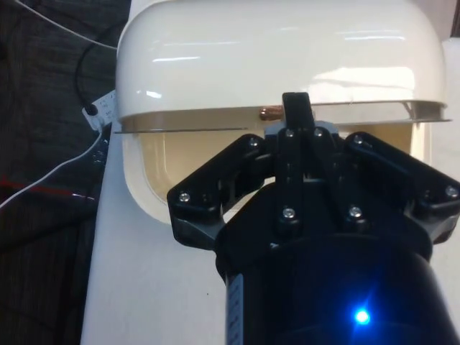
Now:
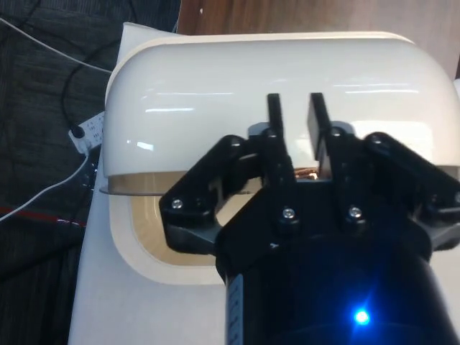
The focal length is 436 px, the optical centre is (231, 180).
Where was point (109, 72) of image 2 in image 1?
hidden
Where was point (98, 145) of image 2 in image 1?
[111, 122]
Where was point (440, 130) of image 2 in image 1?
[424, 73]
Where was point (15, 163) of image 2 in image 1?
[32, 141]
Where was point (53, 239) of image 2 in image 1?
[69, 214]
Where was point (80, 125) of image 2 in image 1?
[93, 103]
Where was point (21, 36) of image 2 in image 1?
[35, 17]
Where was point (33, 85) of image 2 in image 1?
[47, 64]
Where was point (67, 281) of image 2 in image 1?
[83, 253]
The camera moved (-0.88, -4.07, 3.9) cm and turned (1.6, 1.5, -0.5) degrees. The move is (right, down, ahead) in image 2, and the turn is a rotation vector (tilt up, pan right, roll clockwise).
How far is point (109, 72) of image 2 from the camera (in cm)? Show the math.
Match in image 1: hidden, so can't triangulate
Estimated depth ≈ 138.4 cm
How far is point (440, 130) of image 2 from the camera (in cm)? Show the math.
Match in image 1: (424, 73)
Lens distortion: small
Corrected for the turn = (424, 73) rotated by (-1.6, -1.5, 0.5) degrees = (410, 89)
Shift in y = 89 − 130 = -41 px
Pixels from centre = 89 − 180 = -91 px
Depth = (focal length × move down − pixels from centre × move ahead) / shift = (436 × (-4.07) − (-91) × 3.9) / (-41) = (-1774.52 − (-354.9)) / (-41) = -1419.62 / (-41) = 34.6 cm
